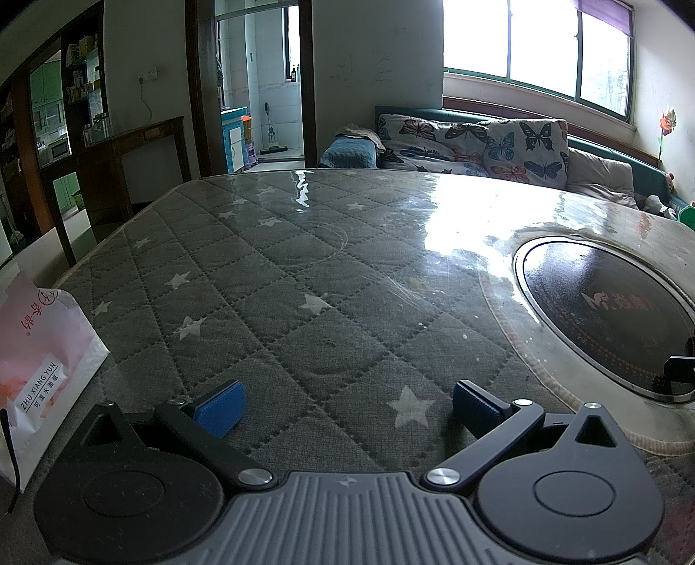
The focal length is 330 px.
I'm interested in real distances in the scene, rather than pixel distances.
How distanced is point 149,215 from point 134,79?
7.535 feet

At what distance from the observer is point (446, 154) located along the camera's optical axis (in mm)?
1531

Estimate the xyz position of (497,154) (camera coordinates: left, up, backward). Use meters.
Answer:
(-0.806, 0.836, -1.493)

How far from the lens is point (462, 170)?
4.859 ft

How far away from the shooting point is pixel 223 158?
83.77 inches

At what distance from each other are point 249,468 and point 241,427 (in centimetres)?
8.9

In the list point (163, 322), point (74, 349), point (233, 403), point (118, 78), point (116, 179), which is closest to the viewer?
point (233, 403)

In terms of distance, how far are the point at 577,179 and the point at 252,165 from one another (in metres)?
3.24

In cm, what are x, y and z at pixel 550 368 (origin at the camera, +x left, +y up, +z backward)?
(-12.5, -3.8, -17.1)

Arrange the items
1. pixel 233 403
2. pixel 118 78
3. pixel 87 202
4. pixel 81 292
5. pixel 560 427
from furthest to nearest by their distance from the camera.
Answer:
pixel 87 202 → pixel 118 78 → pixel 81 292 → pixel 233 403 → pixel 560 427

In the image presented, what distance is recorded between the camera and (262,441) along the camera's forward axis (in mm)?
139

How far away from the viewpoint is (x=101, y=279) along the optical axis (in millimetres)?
261

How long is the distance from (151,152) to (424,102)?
193.8cm

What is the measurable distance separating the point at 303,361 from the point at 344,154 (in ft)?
3.83

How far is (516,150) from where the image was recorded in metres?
1.47

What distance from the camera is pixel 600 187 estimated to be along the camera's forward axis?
142.7 cm

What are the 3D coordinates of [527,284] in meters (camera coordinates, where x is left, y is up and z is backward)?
(-0.151, 0.020, -0.244)

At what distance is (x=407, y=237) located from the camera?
0.30 meters

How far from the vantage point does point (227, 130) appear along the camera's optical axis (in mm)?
2512

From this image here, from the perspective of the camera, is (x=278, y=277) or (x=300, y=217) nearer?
(x=278, y=277)

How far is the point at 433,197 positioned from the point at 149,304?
34.9 cm

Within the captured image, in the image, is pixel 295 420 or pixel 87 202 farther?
pixel 87 202
